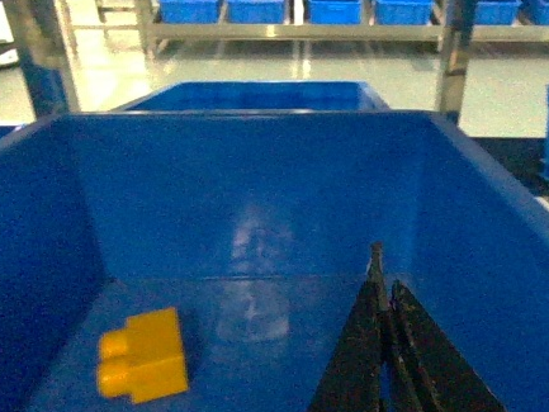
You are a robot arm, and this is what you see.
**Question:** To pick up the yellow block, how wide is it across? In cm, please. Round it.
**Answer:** 6 cm.

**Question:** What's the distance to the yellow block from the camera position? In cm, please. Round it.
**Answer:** 35 cm.

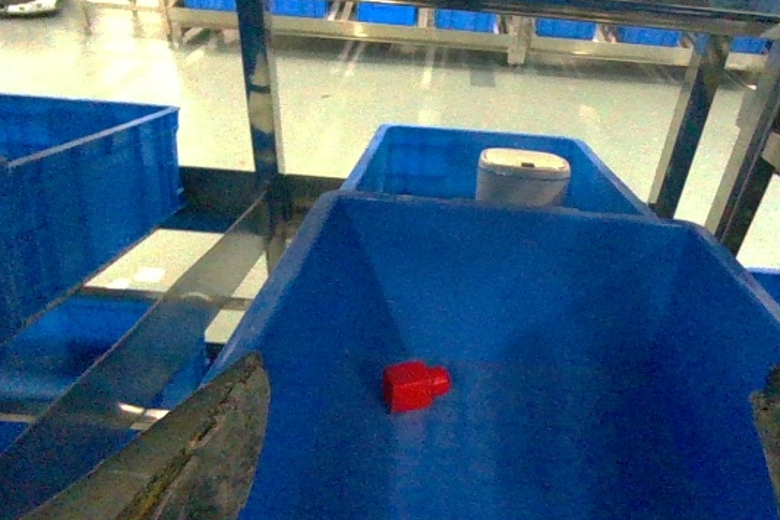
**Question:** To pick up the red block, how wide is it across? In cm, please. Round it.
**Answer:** 4 cm.

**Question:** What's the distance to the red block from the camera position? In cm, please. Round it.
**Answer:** 52 cm.

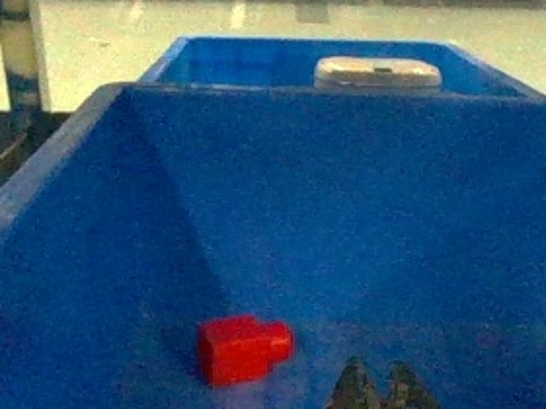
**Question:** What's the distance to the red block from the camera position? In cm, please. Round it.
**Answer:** 49 cm.

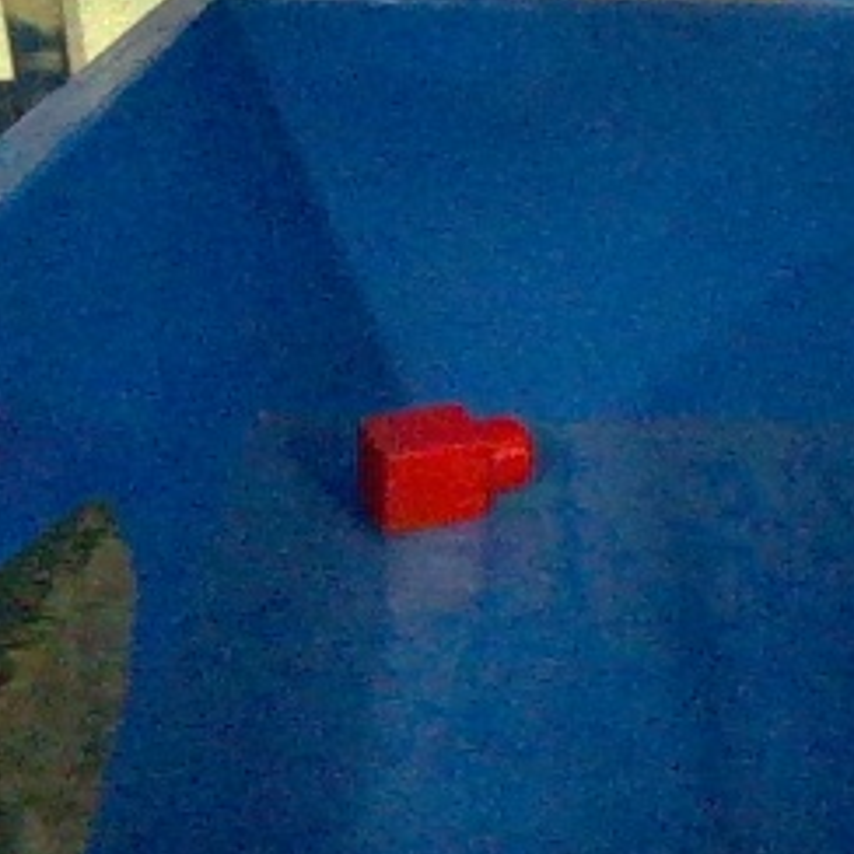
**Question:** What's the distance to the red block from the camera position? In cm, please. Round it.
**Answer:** 48 cm.

